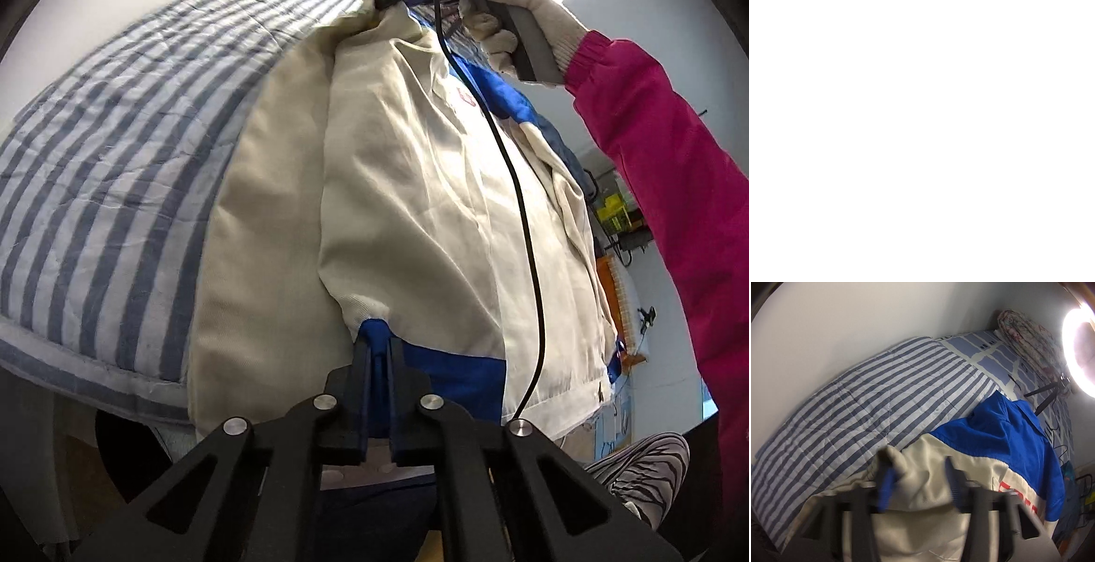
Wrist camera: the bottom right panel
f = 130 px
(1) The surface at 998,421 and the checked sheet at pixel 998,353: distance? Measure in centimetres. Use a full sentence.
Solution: Measured in 3D, the distance from the surface at 998,421 to the checked sheet at pixel 998,353 is 52.8 centimeters.
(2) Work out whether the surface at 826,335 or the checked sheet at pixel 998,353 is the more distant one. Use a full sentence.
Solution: Comparing the checked sheet at pixel 998,353 and the surface at 826,335, the more distant object is the checked sheet at pixel 998,353.
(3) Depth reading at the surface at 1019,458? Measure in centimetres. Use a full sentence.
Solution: Looking through the camera, the surface at 1019,458 is about 23.8 centimeters away.
